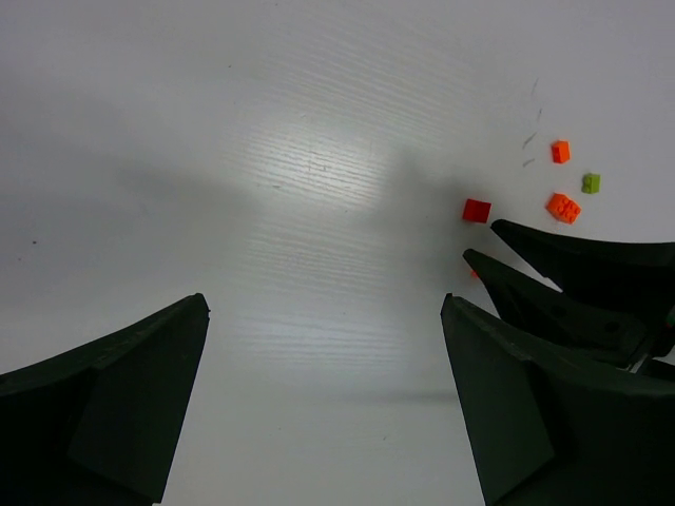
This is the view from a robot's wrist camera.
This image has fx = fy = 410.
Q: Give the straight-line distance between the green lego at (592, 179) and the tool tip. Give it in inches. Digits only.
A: 12.5
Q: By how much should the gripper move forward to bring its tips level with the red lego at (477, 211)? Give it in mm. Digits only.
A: 143
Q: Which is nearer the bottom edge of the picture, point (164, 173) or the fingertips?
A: the fingertips
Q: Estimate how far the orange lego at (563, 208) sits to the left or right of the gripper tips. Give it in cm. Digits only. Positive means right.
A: 19.7
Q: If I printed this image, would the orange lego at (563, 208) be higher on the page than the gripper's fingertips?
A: yes
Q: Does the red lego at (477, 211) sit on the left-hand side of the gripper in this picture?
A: no
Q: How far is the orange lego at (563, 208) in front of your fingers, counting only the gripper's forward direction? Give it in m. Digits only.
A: 0.170
